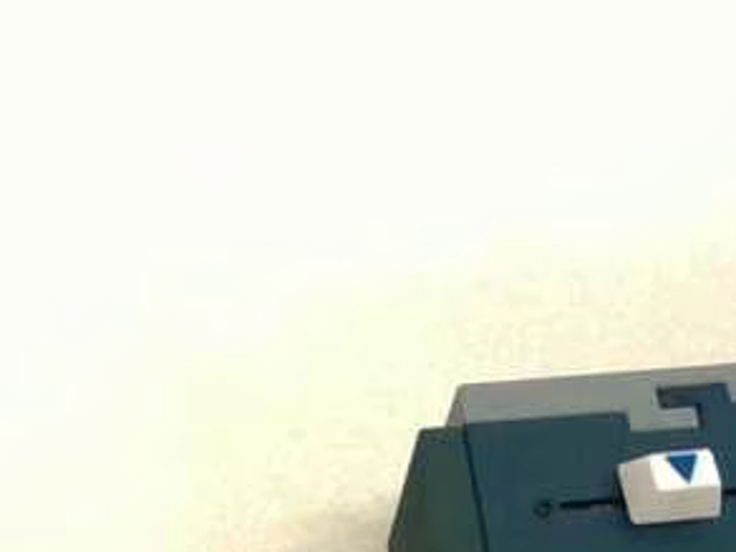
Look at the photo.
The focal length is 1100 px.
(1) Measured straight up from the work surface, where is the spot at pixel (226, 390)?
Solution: 0.0 cm
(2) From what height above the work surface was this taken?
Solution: 31.2 cm
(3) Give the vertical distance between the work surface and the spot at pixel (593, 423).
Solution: 8.7 cm
